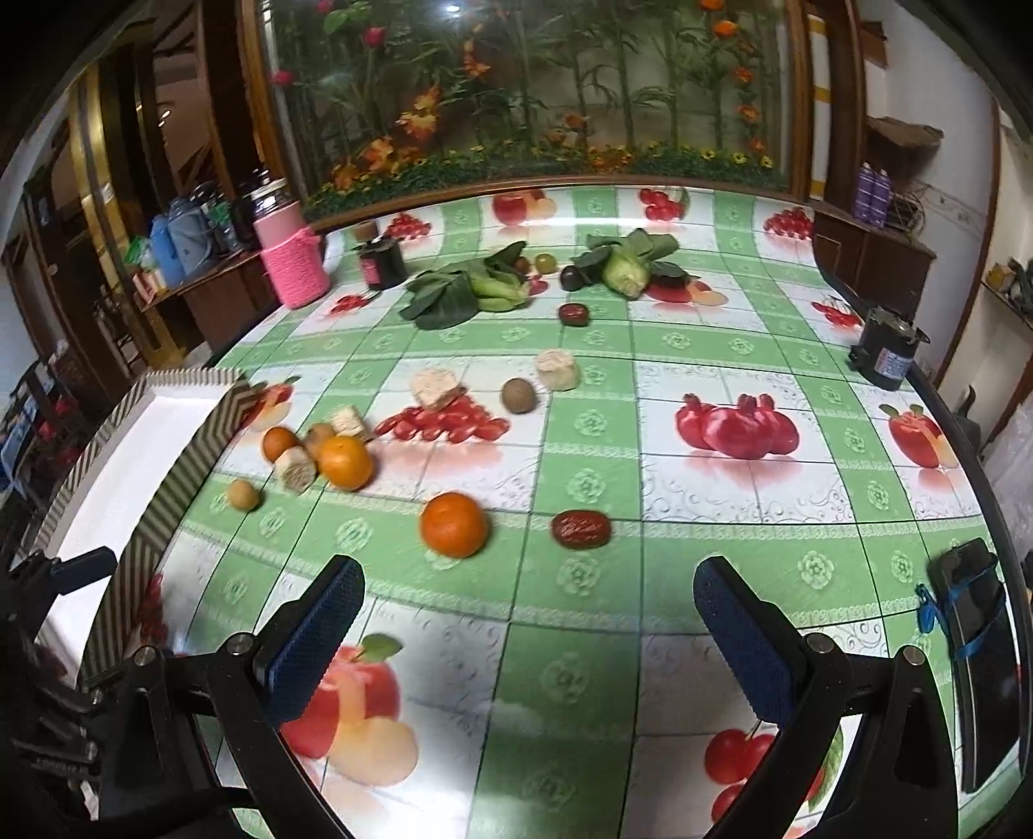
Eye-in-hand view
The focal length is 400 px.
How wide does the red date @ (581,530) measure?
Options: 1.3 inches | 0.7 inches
0.7 inches
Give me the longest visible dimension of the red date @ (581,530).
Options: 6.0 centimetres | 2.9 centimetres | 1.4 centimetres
2.9 centimetres
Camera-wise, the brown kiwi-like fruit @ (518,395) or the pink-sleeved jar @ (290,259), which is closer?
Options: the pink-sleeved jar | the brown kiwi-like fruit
the brown kiwi-like fruit
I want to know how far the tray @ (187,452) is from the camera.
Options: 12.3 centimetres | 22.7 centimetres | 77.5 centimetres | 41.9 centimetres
22.7 centimetres
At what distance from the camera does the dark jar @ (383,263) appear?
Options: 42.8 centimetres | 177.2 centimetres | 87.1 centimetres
42.8 centimetres
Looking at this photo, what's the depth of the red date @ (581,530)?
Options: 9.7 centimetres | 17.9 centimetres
17.9 centimetres
